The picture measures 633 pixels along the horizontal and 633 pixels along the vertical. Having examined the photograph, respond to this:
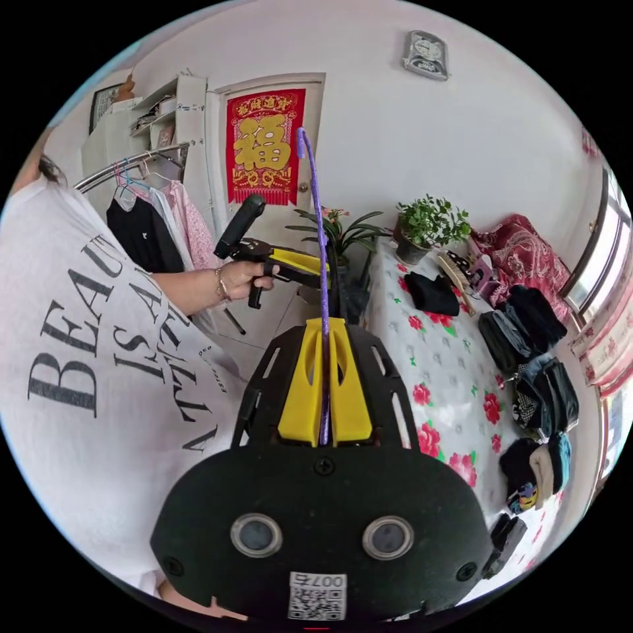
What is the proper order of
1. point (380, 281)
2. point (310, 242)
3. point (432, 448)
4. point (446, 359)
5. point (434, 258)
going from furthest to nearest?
point (310, 242) → point (434, 258) → point (380, 281) → point (446, 359) → point (432, 448)

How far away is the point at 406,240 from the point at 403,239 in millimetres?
29

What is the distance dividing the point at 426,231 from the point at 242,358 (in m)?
1.39

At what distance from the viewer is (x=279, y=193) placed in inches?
51.91

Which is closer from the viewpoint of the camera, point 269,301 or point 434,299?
point 434,299

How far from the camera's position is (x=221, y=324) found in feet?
4.55

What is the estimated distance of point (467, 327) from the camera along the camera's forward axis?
2.378 ft

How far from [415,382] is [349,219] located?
1133 mm

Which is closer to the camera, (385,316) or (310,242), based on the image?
(385,316)

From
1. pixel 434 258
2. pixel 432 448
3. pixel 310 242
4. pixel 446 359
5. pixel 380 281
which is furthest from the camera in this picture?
pixel 310 242

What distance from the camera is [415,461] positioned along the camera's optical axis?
42 mm

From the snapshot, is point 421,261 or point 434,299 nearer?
point 434,299

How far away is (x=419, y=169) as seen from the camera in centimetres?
84.4

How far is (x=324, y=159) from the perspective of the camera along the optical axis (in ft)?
3.17

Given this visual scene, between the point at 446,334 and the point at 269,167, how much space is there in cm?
166.9

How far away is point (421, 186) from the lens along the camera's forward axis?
0.92 metres

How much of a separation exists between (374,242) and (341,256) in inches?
10.45

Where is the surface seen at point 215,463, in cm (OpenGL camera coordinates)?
(-3.1, -4.4, -4.3)

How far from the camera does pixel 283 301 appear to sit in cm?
160.0

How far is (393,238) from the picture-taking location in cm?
111.6

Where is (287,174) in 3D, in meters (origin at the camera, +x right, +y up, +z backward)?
(-0.221, 1.177, -1.189)

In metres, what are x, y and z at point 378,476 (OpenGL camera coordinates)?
(0.018, -0.044, -0.040)

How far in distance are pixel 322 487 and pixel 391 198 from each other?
4.722 ft
